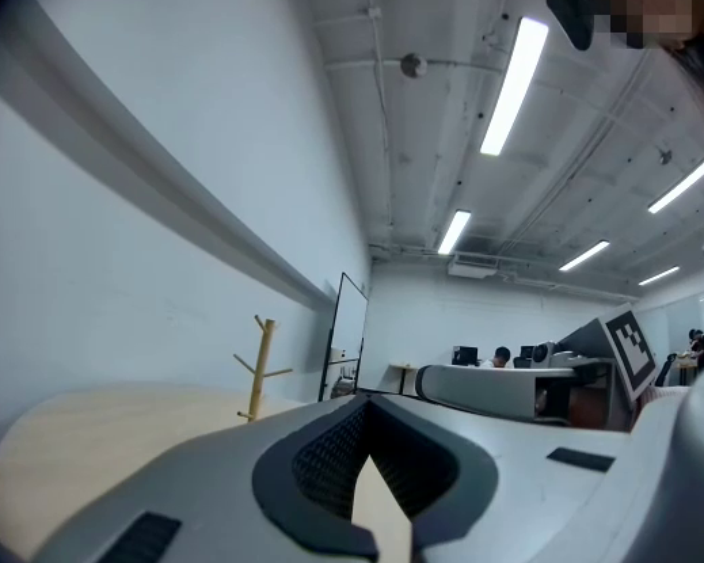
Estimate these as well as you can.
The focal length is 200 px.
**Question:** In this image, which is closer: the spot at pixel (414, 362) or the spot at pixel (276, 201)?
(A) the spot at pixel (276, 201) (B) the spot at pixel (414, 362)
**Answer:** A

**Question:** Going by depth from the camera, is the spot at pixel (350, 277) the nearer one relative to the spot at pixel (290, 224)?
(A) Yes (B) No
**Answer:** B

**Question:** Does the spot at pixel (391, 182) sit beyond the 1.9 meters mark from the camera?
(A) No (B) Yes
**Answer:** B

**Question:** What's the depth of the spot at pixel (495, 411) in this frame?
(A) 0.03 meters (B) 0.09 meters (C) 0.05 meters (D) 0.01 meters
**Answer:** B

